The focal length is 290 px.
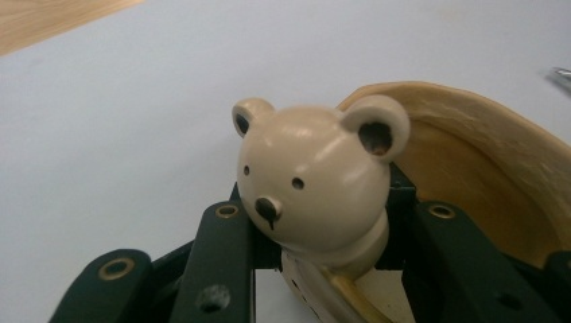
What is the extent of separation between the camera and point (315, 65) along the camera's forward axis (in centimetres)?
19.8

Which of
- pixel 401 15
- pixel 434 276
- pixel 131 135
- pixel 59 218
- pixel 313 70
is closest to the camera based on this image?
pixel 434 276

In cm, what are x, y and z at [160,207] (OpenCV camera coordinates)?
(-6.6, 2.5, 15.5)

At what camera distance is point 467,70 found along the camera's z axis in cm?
19.7

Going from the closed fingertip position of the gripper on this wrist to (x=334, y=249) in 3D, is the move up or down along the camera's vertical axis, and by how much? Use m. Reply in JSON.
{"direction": "down", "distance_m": 0.019}

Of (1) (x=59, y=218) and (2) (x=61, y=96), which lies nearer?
(1) (x=59, y=218)

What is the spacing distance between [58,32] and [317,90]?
22.0 cm

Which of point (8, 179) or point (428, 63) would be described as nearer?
point (8, 179)

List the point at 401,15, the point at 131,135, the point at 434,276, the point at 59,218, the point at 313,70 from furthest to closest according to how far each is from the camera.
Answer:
the point at 401,15 > the point at 313,70 > the point at 131,135 > the point at 59,218 > the point at 434,276

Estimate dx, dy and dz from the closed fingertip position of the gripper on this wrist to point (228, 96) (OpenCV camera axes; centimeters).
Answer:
(-4.6, -4.4, 7.5)

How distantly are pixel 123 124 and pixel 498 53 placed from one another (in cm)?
25.6

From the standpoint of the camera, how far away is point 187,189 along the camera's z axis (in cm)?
16.0

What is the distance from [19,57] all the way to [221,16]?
0.142 meters

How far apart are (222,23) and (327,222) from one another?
0.653 feet

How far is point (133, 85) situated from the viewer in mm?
191

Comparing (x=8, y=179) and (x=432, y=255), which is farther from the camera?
(x=8, y=179)

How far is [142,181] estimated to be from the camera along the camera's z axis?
6.38 inches

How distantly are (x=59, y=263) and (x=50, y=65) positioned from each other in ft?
0.452

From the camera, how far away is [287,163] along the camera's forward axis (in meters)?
0.064

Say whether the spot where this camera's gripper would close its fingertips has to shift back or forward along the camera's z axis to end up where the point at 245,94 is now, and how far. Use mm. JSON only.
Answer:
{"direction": "forward", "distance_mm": 76}

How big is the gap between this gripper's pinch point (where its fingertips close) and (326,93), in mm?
90

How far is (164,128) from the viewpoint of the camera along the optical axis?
0.177 meters

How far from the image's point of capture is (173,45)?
8.11 inches

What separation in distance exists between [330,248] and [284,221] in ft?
0.040

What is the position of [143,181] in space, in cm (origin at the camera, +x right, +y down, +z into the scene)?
(-7.9, 1.1, 16.2)

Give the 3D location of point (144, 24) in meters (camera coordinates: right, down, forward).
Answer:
(-0.104, -0.101, 0.215)

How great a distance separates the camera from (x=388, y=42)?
208 millimetres
